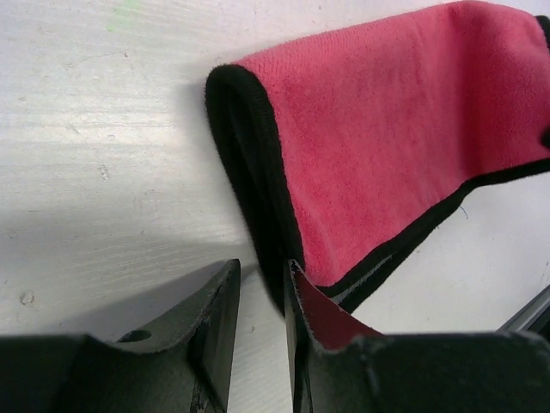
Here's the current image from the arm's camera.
[INFO] the surface at [252, 288] z distance from camera (cm): 15.8
[INFO] distance between the surface at [252, 288] and the surface at [394, 182] (cm): 11.7
[INFO] camera range to the surface at [394, 182] (cm): 21.5
[INFO] Distance (the surface at [412, 110], the surface at [27, 97]) (cm): 20.5
[INFO] nearer to lens (the surface at [27, 97] / the surface at [283, 367]): surface at [27, 97]
